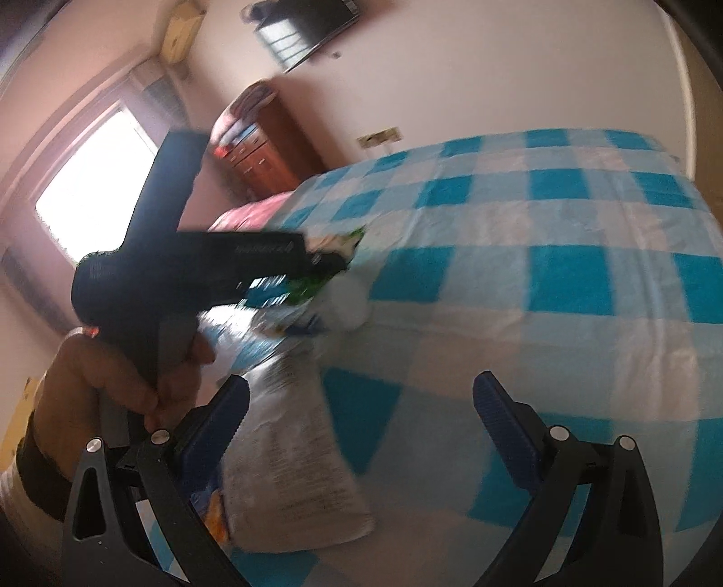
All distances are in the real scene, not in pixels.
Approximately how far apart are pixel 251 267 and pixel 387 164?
324mm

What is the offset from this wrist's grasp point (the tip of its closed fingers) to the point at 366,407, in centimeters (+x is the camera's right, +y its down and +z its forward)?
(0.0, 2.5, 2.1)

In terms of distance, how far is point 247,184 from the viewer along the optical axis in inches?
97.92

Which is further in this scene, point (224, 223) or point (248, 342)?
point (224, 223)

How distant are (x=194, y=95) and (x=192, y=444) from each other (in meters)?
3.31

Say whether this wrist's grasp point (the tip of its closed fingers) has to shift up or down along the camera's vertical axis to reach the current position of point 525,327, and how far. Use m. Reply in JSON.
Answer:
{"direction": "up", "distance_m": 0.021}

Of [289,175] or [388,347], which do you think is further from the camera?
[289,175]

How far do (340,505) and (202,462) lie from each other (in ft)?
0.26

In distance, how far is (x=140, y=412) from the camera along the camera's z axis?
100 mm

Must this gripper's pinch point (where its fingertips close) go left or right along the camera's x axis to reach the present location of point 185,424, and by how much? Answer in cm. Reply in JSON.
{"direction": "left", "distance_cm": 5.9}

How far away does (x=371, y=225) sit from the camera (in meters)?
0.28

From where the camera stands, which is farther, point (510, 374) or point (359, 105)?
point (359, 105)

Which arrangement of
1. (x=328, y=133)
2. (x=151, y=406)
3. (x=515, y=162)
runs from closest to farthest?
(x=151, y=406) < (x=515, y=162) < (x=328, y=133)

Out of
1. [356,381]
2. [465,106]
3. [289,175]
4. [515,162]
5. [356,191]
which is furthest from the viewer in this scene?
[289,175]

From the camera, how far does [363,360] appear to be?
17.3 centimetres

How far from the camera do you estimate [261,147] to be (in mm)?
1821

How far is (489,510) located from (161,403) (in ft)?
0.55

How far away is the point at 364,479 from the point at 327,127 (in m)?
2.08

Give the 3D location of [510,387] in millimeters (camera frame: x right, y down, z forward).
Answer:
(71, 43, 118)

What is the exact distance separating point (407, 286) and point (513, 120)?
4.324 ft

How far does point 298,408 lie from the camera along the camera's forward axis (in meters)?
0.15

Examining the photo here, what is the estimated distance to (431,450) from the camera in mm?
118

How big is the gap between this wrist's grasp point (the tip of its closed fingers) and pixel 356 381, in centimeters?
3.9

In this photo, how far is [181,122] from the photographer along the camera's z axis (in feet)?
6.23

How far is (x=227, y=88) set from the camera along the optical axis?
69.05 inches

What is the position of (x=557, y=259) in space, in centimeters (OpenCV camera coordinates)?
(12.3, -2.5, 14.5)

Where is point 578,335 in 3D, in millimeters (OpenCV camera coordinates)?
(111, 19, 112)
